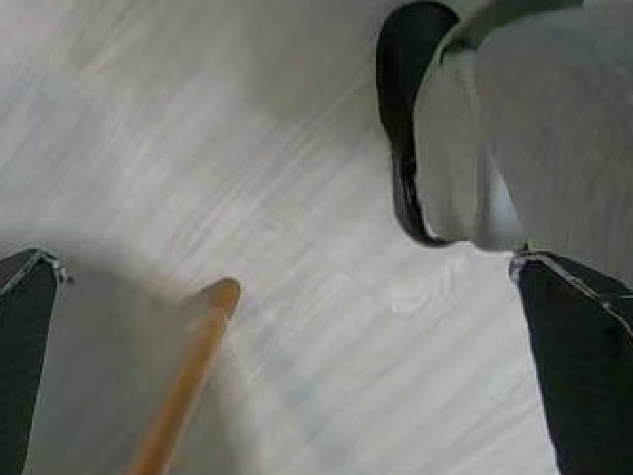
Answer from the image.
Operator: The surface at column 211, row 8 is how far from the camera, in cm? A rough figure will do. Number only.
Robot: 60
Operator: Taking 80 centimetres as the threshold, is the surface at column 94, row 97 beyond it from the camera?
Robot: no
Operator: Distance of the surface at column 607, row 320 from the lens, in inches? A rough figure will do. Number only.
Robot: 4
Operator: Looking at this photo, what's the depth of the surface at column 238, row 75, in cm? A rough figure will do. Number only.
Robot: 62
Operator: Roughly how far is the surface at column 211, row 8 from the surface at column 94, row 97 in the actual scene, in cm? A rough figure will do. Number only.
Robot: 12
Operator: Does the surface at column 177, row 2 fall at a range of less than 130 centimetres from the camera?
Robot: yes
